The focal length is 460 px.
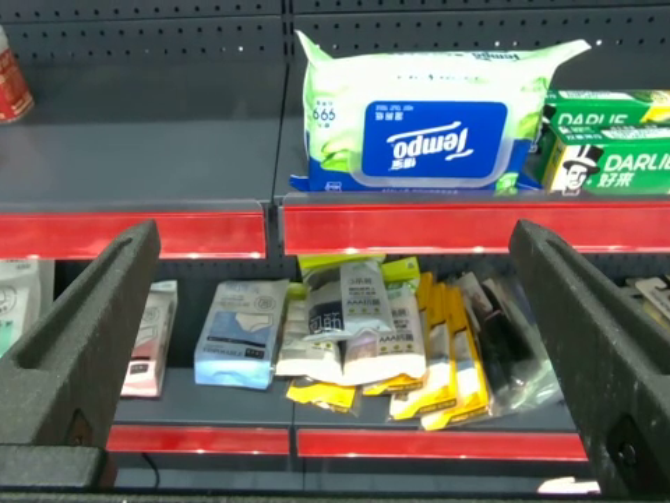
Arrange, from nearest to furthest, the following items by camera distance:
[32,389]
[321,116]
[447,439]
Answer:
[32,389], [321,116], [447,439]

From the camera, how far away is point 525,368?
2.193ft

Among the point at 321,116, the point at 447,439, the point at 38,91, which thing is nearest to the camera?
the point at 321,116

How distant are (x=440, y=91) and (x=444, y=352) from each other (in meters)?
0.460

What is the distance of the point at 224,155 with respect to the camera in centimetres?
41.1

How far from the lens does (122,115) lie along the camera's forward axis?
46.9 centimetres

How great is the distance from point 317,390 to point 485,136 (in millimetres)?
475

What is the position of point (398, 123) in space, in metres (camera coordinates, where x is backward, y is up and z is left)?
(-0.307, 0.084, -0.041)

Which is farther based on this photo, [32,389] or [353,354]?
[353,354]

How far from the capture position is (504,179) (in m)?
0.341

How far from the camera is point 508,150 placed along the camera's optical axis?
1.064 feet

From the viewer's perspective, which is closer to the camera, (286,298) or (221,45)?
(221,45)

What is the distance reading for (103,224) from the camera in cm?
35.4

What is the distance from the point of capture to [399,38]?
0.559 metres

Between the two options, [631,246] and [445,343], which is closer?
[631,246]

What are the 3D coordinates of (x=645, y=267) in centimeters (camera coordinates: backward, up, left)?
(-81.7, -2.7, -51.5)

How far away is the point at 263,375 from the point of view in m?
0.671

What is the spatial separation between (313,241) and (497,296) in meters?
0.489

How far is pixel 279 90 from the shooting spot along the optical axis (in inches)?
20.14

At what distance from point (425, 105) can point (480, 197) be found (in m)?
0.084

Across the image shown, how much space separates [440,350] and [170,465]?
1.888 ft

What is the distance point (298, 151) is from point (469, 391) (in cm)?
41.3

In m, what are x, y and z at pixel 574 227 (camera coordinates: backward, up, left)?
(-0.365, 0.019, -0.179)
